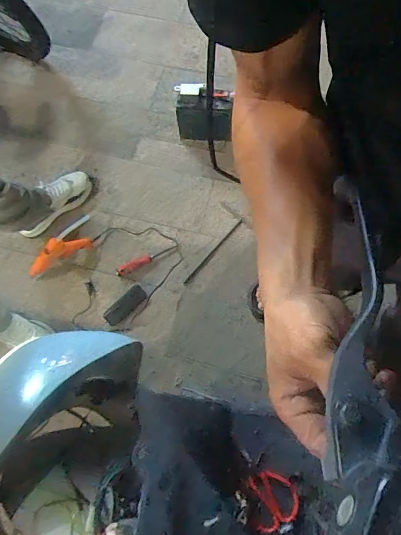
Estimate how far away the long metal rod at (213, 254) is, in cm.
126.2
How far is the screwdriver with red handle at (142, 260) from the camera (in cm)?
124.5
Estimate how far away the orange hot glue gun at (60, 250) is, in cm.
117.3
